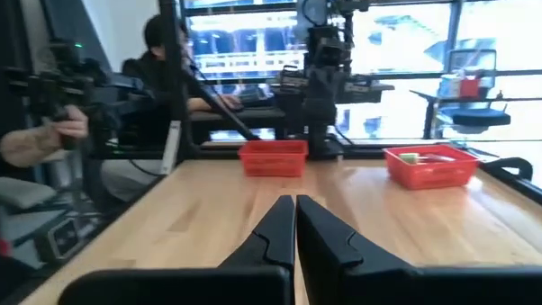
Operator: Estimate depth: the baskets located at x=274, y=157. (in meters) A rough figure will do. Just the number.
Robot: 0.6
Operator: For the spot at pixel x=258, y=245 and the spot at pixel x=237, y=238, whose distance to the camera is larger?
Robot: spot at pixel x=237, y=238
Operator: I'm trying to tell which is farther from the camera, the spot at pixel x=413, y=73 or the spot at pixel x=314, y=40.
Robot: spot at pixel x=413, y=73
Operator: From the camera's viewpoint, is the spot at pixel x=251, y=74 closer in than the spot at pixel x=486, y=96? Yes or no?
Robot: no
